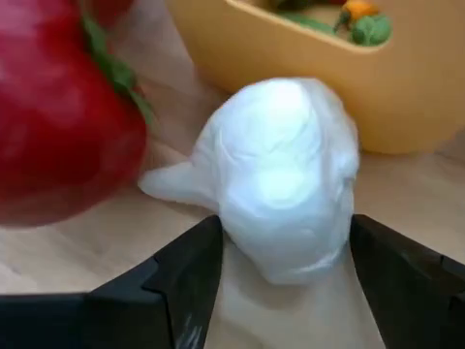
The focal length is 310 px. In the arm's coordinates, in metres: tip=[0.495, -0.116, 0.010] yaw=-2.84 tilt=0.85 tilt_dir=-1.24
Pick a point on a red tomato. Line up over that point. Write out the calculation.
Red tomato: pixel (31, 115)
Going straight down, the gripper lands at: (289, 230)
Gap right in the picture ≈ -0.054 m
Gap up in the picture ≈ 0.005 m
Picture right, in the arm's axes = (cos(yaw), sin(yaw)) = (cos(-2.84), sin(-2.84)) = (-0.955, -0.297)
Picture up, in the arm's axes = (-sin(yaw), cos(yaw)) = (0.297, -0.955)
Move = gap right × picture right + gap up × picture up = -0.054 × (-0.955, -0.297) + 0.005 × (0.297, -0.955) = (0.053, 0.011) m
Goal = tip + move = (0.495, -0.116) + (0.053, 0.011) = (0.548, -0.105) m
Length of the move = √(0.053² + 0.011²) = 0.054 m
Lined up before moving (within 0.02 m)? 0.054 ≥ 0.02, so no
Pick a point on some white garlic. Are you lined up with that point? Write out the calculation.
White garlic: pixel (278, 174)
Going straight down, the gripper lands at: (289, 230)
Gap right in the picture ≈ -0.004 m
Gap up in the picture ≈ 0.003 m
Picture right, in the arm's axes = (cos(yaw), sin(yaw)) = (cos(-2.84), sin(-2.84)) = (-0.955, -0.297)
Picture up, in the arm's axes = (-sin(yaw), cos(yaw)) = (0.297, -0.955)
Move = gap right × picture right + gap up × picture up = -0.004 × (-0.955, -0.297) + 0.003 × (0.297, -0.955) = (0.005, -0.002) m
Goal = tip + move = (0.495, -0.116) + (0.005, -0.002) = (0.500, -0.118) m
Length of the move = √(0.005² + (-0.002)²) = 0.005 m
Lined up (within 0.02 m)? 0.005 < 0.02, so yes
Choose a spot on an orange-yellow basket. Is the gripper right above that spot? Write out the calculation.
Orange-yellow basket: pixel (448, 79)
Going straight down, the gripper lands at: (289, 230)
Gap right in the picture ≈ 0.037 m
Gap up in the picture ≈ 0.023 m
Picture right, in the arm's axes = (cos(yaw), sin(yaw)) = (cos(-2.84), sin(-2.84)) = (-0.955, -0.297)
Picture up, in the arm's axes = (-sin(yaw), cos(yaw)) = (0.297, -0.955)
Move = gap right × picture right + gap up × picture up = 0.037 × (-0.955, -0.297) + 0.023 × (0.297, -0.955) = (-0.029, -0.033) m
Goal = tip + move = (0.495, -0.116) + (-0.029, -0.033) = (0.466, -0.149) m
Length of the move = √((-0.029)² + (-0.033)²) = 0.044 m
Lined up (within 0.02 m)? 0.044 ≥ 0.02, so no
